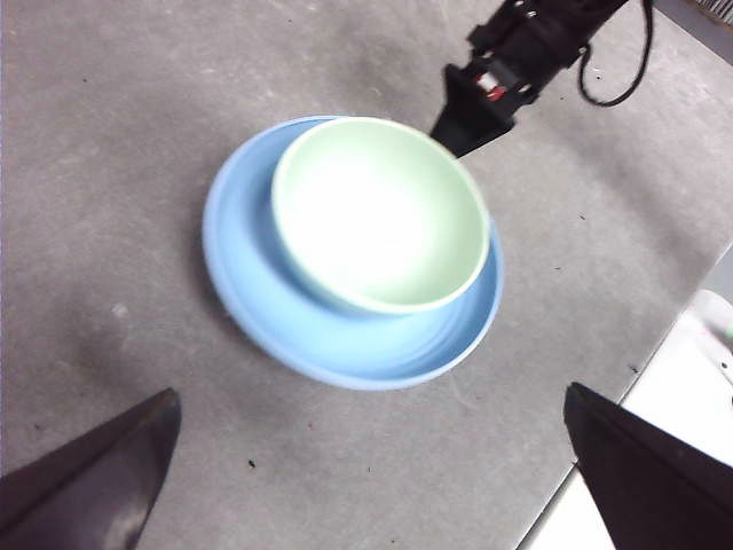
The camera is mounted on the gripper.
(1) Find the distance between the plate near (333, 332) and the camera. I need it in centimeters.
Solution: approx. 33.3 centimeters
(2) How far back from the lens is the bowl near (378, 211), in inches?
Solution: approx. 14.8 inches
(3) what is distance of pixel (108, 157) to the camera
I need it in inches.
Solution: approx. 16.2 inches
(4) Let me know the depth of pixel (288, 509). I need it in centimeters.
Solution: approx. 31.5 centimeters
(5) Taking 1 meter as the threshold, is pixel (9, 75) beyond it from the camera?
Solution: no
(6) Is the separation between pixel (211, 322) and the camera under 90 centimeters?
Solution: yes
